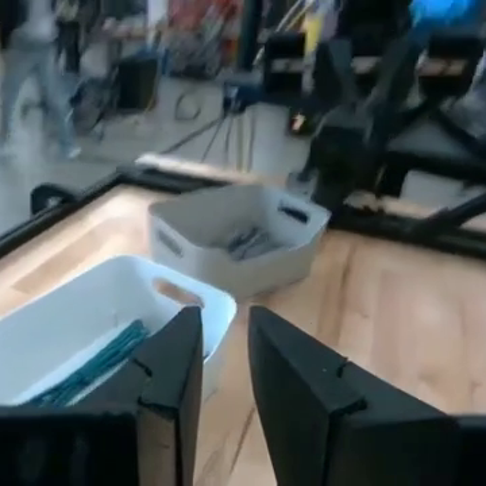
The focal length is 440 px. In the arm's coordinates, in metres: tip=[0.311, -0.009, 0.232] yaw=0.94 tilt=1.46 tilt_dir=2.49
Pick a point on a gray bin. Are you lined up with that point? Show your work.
Gray bin: pixel (208, 263)
Spot straight below the gripper: below the image
Error right in the image ≈ 0.033 m
Error up in the image ≈ 0.320 m
Image right, in the arm's axes = (cos(yaw), sin(yaw)) = (cos(0.94), sin(0.94)) = (0.590, 0.808)
Image up, in the arm's axes = (-sin(yaw), cos(yaw)) = (-0.808, 0.590)
Move = error right × image right + error up × image up = 0.033 × (0.590, 0.808) + 0.320 × (-0.808, 0.590) = (-0.239, 0.215) m
Goal = tip + move = (0.311, -0.009) + (-0.239, 0.215) = (0.072, 0.206) m
Distance to move = √((-0.239)² + 0.215²) = 0.321 m
Lined up (within 0.02 m)? 0.321 ≥ 0.02, so no
